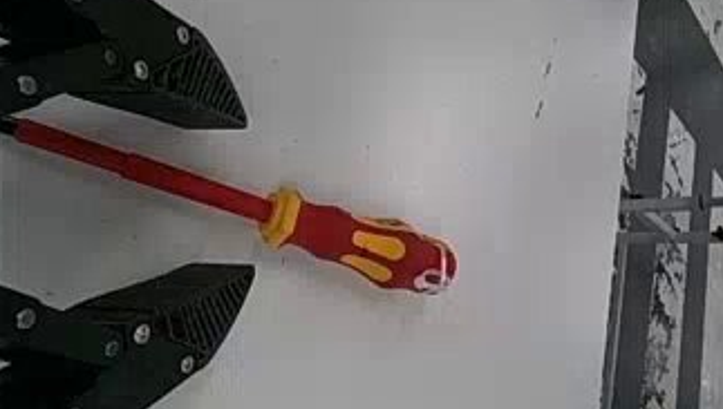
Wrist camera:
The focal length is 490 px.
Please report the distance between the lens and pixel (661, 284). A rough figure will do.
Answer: 225 cm.
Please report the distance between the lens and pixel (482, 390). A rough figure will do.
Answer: 29 cm.
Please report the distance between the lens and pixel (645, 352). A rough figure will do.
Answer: 210 cm.
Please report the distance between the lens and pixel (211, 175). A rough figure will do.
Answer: 20 cm.
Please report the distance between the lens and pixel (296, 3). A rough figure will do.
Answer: 23 cm.
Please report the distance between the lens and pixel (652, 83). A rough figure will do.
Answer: 238 cm.
